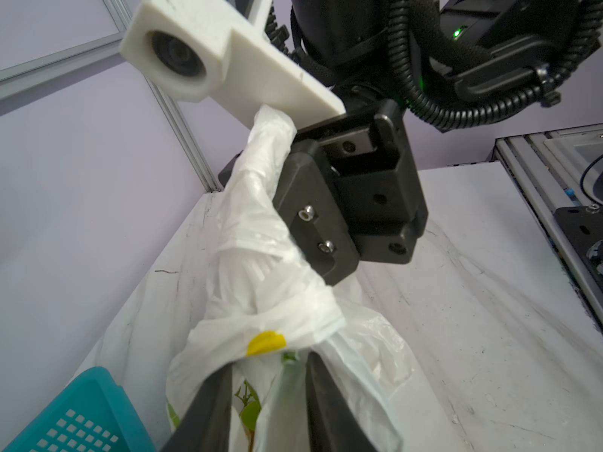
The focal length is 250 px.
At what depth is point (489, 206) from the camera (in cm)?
46.3

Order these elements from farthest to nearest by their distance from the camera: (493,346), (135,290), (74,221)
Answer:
(135,290)
(74,221)
(493,346)

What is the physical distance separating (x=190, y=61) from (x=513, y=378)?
0.386 meters

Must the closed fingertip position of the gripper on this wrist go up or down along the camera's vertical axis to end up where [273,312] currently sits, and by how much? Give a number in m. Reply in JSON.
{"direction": "up", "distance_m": 0.025}

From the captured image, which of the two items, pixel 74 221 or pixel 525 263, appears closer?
pixel 525 263

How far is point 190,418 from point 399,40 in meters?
0.176

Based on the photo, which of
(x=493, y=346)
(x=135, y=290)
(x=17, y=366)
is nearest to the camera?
(x=493, y=346)

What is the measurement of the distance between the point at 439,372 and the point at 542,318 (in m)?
0.134

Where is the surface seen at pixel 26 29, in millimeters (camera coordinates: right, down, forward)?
(-448, -300, 357)

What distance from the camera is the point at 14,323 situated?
0.343 m

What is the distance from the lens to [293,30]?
6.15 inches

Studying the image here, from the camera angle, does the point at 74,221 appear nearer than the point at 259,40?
No

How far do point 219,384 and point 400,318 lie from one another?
331mm

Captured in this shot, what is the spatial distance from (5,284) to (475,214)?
74.9 cm

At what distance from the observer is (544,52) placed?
0.140m

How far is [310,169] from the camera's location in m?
0.108

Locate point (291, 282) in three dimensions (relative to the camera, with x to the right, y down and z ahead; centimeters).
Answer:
(-0.4, 1.6, 7.8)

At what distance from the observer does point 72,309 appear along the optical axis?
0.419 m

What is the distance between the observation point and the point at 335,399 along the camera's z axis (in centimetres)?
7.2

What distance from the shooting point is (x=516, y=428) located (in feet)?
0.873

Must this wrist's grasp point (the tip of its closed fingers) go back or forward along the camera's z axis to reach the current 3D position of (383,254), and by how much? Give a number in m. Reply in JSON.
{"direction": "forward", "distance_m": 0.039}

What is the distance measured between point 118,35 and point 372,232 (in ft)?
2.204

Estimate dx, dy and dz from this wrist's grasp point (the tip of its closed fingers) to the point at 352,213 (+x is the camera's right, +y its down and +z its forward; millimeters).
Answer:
(37, -56, 39)

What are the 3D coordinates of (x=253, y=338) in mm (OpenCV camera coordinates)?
(-14, 31, 74)

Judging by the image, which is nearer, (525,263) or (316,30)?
(316,30)

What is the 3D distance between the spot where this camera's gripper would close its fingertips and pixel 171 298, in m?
0.459

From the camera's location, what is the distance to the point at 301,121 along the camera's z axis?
0.395 ft
